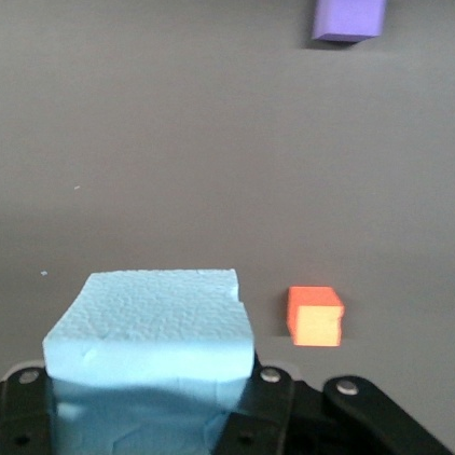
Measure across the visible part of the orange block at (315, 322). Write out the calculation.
True size ~ 8.2 cm
Opposite edges: (315, 287), (315, 345)
Apparent size = 345 - 287 = 58 px
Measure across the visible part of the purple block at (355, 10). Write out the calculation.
True size ~ 8.0 cm
Opposite edges: (316, 8), (384, 12)
Apparent size = sqrt((384 - 316)**2 + (12 - 8)**2) = 68 px
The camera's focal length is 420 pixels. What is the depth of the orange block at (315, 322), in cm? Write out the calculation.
Distance = focal length * true size / apparent size = 420 * 8.2 / 58 = 59.4 cm
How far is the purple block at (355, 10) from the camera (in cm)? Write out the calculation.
Distance = focal length * true size / apparent size = 420 * 8.0 / 68 = 49.4 cm
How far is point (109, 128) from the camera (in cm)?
59.2
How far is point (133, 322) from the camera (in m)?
0.154
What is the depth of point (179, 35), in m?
0.558
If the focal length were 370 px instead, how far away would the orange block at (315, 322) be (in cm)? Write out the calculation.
Distance = focal length * true size / apparent size = 370 * 8.2 / 58 = 52.3 cm
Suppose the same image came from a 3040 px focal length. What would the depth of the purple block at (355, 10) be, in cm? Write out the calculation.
Distance = focal length * true size / apparent size = 3040 * 8.0 / 68 = 357.6 cm
